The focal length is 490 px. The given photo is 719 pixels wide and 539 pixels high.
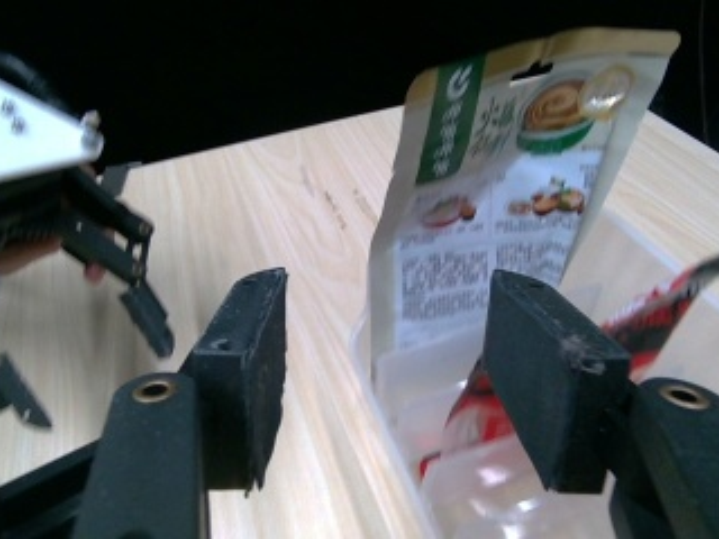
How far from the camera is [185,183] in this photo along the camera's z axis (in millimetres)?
431

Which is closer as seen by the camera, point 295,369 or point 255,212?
point 295,369

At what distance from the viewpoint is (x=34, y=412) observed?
201 mm

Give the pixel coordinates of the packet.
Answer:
[508,178]

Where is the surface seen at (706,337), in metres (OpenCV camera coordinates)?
(0.149, 0.029, 0.214)

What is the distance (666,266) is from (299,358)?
201 mm

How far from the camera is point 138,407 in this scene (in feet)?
0.196

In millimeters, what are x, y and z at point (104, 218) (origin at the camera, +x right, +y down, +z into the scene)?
(-129, -26, 241)

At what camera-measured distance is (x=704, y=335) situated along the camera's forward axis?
8.46 inches

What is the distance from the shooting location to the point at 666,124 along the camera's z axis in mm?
480

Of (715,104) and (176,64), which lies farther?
(715,104)

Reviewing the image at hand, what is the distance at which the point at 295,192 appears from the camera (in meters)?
0.419

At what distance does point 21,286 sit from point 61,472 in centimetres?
35.9

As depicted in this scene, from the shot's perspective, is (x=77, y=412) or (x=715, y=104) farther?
(x=715, y=104)

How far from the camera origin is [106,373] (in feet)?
0.975

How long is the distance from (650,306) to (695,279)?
16 mm

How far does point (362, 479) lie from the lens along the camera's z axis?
25.1 cm

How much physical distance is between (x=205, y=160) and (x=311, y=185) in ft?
0.364
